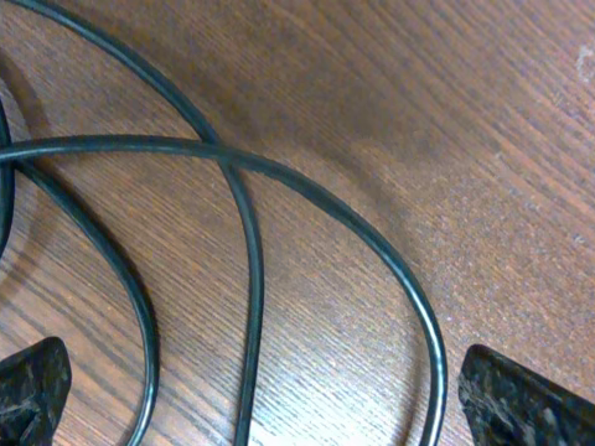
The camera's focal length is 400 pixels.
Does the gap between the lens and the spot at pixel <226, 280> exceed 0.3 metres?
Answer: No
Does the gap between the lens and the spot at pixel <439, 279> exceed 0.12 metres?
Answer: Yes
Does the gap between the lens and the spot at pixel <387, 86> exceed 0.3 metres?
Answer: No
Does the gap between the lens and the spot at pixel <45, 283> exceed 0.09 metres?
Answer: Yes
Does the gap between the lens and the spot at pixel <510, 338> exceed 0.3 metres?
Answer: No
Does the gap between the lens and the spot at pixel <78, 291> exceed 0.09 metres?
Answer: Yes
